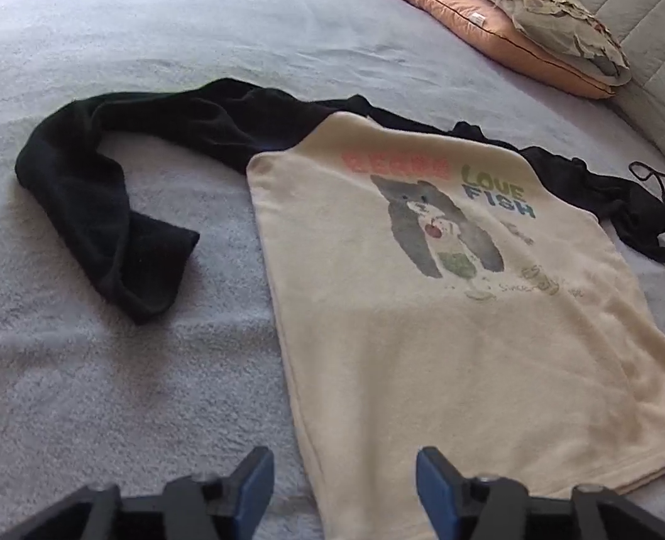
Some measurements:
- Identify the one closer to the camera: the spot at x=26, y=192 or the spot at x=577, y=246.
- the spot at x=26, y=192
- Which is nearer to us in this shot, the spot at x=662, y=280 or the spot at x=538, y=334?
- the spot at x=538, y=334
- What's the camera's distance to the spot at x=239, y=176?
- approx. 13.7 inches
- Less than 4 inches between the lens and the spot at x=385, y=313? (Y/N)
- N
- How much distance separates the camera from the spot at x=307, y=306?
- approx. 10.4 inches
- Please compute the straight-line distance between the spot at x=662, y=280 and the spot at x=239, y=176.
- approx. 18.8 inches
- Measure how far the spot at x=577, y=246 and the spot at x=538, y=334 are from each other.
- approx. 6.4 inches
